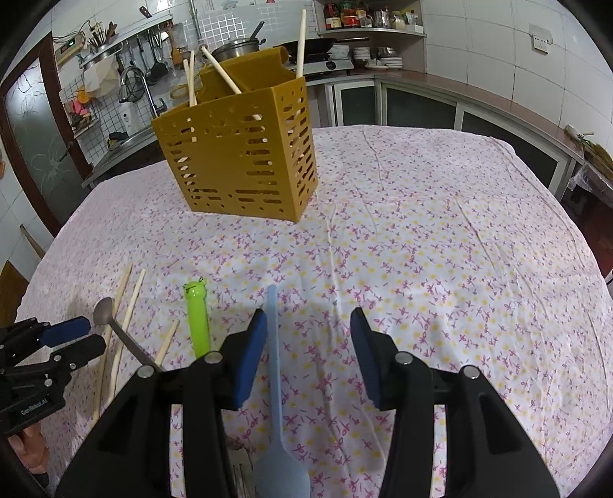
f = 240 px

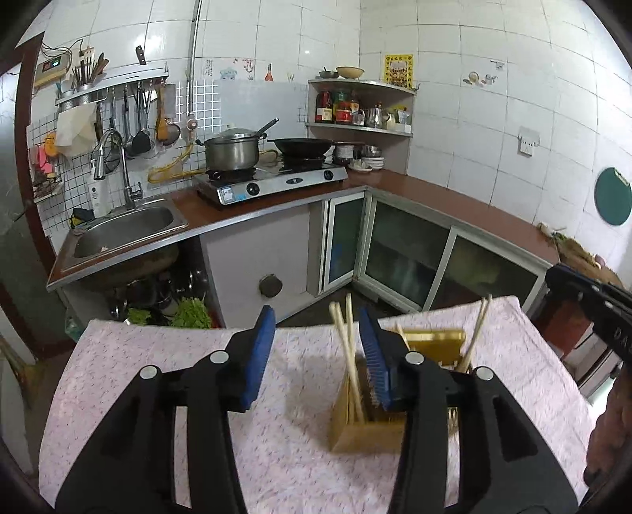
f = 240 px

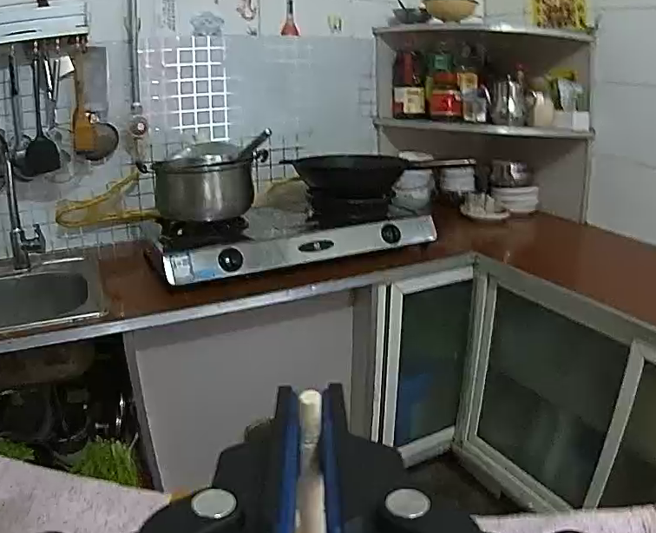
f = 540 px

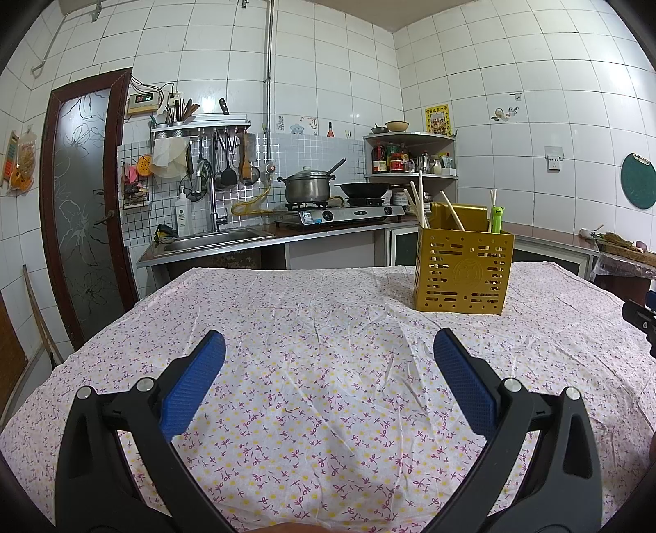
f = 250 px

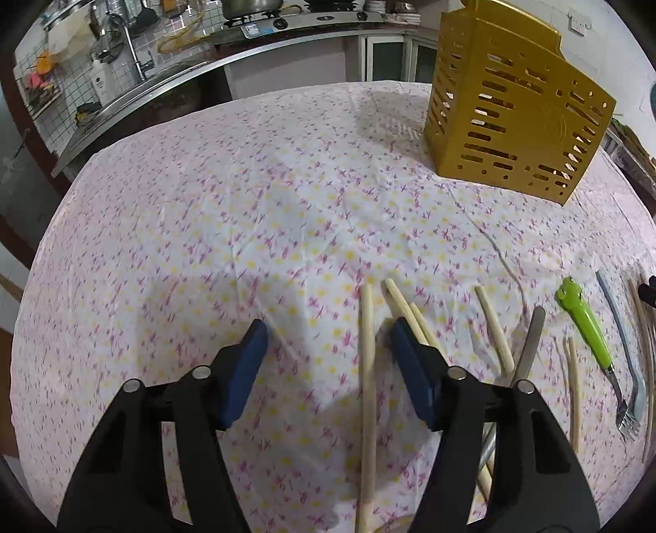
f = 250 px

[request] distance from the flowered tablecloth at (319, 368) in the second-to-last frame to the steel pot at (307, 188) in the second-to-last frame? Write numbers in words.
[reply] one hundred twelve centimetres
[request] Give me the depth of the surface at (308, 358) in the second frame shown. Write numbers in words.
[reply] thirty-seven centimetres
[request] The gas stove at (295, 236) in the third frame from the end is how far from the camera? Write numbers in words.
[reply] one hundred twenty-three centimetres
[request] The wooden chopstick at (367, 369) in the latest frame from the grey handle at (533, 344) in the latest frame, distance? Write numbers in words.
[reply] nine centimetres
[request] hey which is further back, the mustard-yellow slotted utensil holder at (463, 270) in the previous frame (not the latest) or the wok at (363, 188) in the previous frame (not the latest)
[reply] the wok
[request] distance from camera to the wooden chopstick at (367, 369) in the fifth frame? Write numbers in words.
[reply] eleven centimetres
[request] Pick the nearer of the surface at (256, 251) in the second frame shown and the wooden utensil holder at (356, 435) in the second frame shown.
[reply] the wooden utensil holder at (356, 435) in the second frame shown
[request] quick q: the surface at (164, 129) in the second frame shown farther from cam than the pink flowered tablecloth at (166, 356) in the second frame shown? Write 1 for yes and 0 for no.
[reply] 1
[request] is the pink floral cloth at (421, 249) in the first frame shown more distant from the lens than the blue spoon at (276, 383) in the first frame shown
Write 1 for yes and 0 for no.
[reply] 1
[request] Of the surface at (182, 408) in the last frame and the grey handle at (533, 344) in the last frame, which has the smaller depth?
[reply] the surface at (182, 408) in the last frame
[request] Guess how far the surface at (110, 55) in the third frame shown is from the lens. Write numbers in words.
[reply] one hundred thirty-five centimetres
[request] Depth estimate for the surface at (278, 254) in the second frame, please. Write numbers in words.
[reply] one hundred sixteen centimetres
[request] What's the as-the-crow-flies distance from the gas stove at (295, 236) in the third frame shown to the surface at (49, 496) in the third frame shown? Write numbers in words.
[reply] eighty-two centimetres
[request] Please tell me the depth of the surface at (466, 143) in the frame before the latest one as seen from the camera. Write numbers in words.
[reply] one hundred sixty-two centimetres
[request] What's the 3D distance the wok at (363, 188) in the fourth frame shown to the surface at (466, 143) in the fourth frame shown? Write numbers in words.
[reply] one hundred two centimetres
